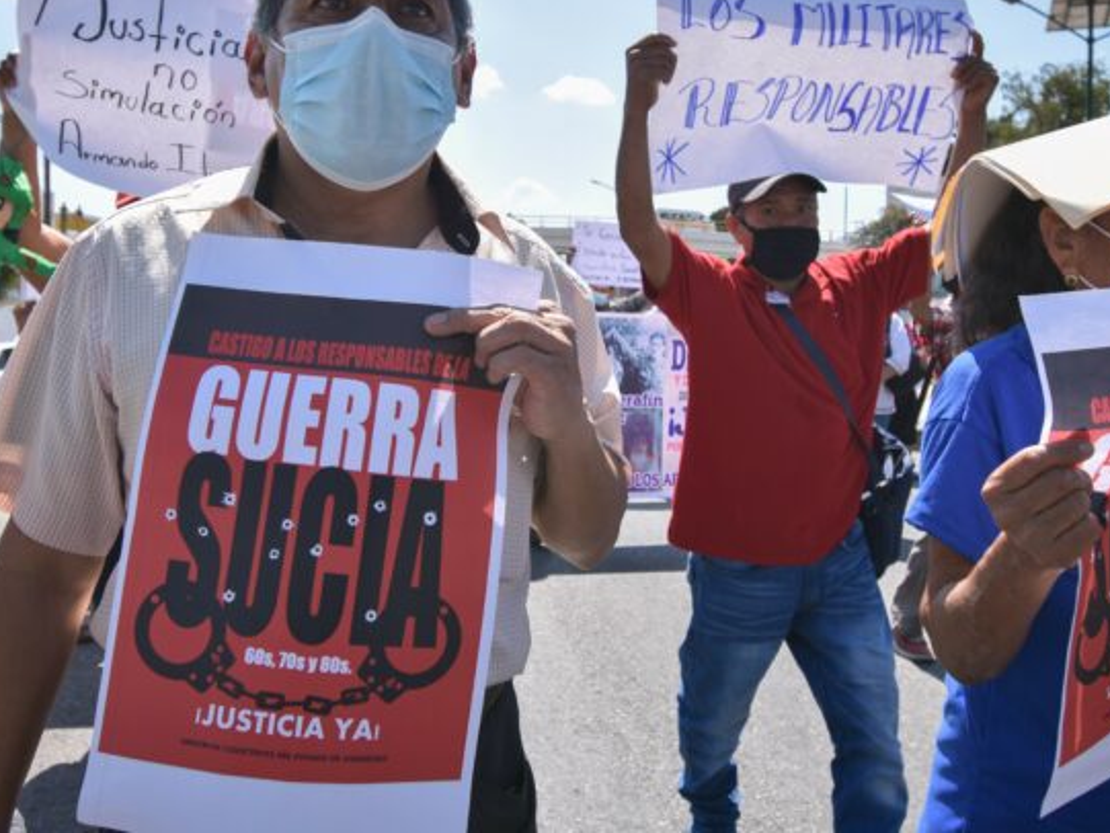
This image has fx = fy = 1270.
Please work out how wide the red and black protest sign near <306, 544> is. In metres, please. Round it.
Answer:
Around 0.24 m, I'd say.
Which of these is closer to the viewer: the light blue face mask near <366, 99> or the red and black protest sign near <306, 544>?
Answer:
It looks like the red and black protest sign is nearer.
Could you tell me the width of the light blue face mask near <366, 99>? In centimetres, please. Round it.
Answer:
Probably around 14 cm.
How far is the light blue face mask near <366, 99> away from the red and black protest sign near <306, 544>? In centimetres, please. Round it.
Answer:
It comes to 36 cm.
